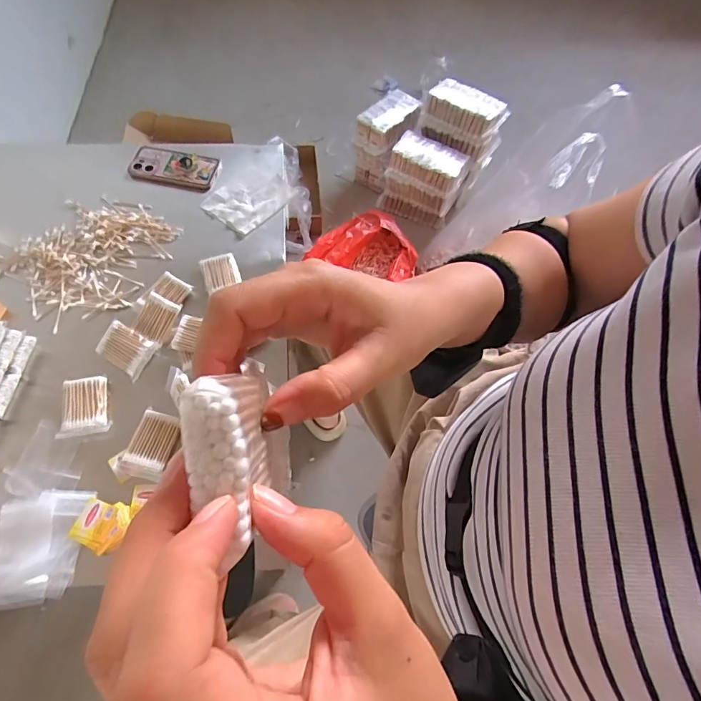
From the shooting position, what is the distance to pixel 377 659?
0.424 ft

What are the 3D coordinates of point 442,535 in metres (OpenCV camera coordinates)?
(0.078, 0.157, 0.369)

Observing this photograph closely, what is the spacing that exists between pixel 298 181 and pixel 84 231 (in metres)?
0.711

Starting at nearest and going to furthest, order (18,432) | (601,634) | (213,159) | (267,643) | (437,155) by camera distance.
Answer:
(601,634)
(267,643)
(18,432)
(213,159)
(437,155)

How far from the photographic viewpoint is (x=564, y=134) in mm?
922

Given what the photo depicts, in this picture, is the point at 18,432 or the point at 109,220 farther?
the point at 109,220

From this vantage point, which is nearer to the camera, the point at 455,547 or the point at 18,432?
the point at 455,547

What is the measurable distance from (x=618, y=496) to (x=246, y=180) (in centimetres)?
80.5

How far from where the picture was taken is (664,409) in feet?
0.648

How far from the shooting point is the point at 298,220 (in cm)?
121.3

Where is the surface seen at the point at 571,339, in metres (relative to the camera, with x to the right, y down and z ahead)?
(0.125, -0.007, 0.246)

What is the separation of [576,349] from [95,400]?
23.88 inches

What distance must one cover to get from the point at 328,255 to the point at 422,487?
0.859m

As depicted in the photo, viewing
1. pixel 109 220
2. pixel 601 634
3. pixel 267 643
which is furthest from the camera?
pixel 109 220

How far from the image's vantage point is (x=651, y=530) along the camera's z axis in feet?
0.617

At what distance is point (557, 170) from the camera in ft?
2.972

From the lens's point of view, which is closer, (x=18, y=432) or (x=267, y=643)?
(x=267, y=643)

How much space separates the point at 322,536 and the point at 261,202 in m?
0.760

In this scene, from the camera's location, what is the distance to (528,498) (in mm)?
235

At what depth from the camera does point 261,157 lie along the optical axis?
847 millimetres

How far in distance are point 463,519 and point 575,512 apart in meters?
0.145

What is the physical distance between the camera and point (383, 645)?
0.132m

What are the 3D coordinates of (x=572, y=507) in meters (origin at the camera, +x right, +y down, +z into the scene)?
(0.107, 0.075, 0.210)
